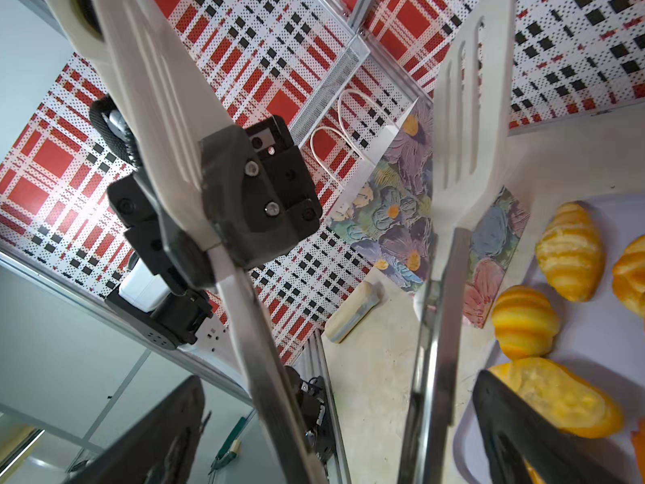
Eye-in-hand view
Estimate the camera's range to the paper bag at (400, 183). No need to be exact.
38 cm
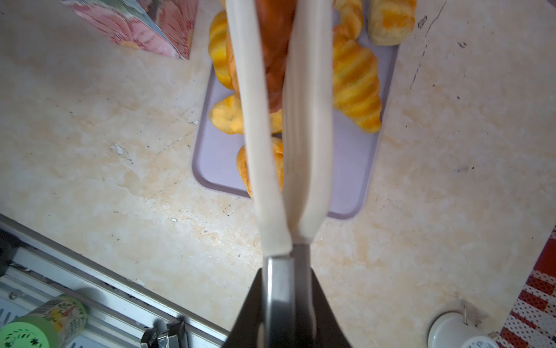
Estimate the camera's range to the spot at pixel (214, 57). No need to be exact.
25 cm
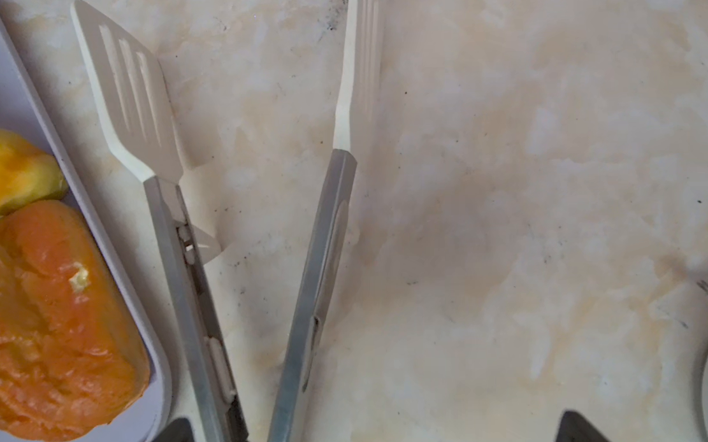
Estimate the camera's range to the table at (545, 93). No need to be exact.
20 cm
